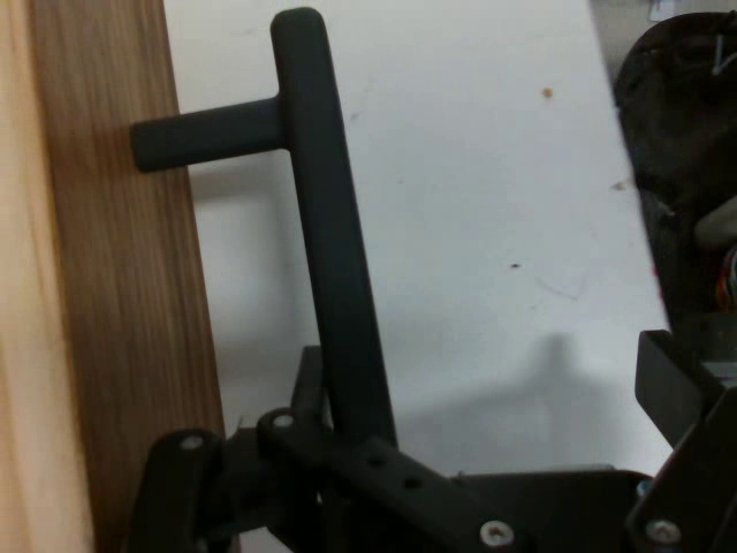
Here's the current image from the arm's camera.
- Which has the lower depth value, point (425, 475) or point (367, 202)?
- Point (425, 475), it seems.
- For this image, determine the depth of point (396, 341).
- Maybe 24.0cm.
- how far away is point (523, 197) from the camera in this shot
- 24.1cm, roughly.
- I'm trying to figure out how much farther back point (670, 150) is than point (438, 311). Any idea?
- Roughly 38.7cm.
